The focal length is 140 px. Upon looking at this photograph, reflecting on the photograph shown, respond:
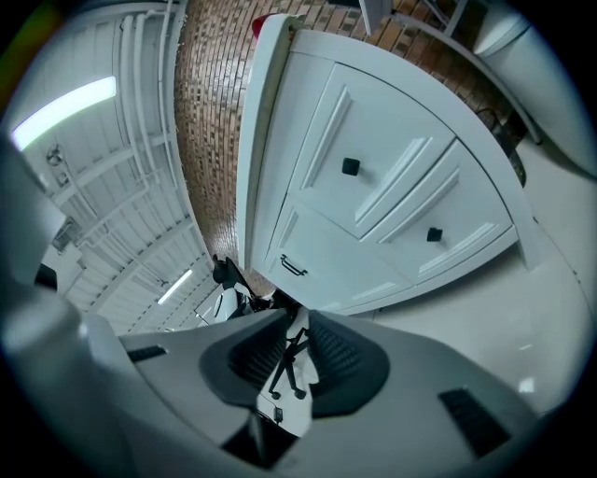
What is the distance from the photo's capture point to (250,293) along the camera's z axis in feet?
3.019

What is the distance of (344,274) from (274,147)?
1.359 ft

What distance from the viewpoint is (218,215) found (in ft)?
5.444

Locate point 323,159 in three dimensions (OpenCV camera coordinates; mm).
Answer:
(47, -155, 252)

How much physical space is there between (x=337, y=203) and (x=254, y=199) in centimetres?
25.1

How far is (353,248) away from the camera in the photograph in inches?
14.07

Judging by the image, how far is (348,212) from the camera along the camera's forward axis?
301 millimetres

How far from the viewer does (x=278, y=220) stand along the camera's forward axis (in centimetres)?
43.3

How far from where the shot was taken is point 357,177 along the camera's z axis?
244mm

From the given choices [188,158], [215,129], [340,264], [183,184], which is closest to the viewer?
[340,264]

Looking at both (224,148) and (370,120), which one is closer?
(370,120)

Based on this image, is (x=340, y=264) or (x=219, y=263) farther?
(x=219, y=263)

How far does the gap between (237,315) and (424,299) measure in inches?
38.57

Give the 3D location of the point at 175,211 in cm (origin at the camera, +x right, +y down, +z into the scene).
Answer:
(-221.3, -49.0, 203.6)

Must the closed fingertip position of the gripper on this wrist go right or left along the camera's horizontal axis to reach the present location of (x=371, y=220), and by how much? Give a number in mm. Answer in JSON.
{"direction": "right", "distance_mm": 163}

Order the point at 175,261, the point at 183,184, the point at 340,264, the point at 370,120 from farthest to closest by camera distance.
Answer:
the point at 175,261 > the point at 183,184 > the point at 340,264 > the point at 370,120

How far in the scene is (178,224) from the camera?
2.236m

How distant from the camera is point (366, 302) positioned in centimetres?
47.3

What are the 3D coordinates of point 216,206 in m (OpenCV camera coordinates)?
(-1.004, -0.390, 1.561)

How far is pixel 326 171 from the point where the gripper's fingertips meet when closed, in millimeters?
254

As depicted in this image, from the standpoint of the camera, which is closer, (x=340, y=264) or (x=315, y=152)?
(x=315, y=152)

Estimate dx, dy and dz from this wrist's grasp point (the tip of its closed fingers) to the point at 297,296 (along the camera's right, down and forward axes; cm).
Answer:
(-0.4, 27.4, 65.7)

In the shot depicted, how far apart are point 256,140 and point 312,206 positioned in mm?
197

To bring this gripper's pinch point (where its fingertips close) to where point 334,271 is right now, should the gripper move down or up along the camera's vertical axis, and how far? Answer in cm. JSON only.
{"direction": "down", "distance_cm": 5.5}

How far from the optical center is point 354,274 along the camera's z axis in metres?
0.415

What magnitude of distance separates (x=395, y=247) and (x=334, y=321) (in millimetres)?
292

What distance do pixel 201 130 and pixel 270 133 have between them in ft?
4.254
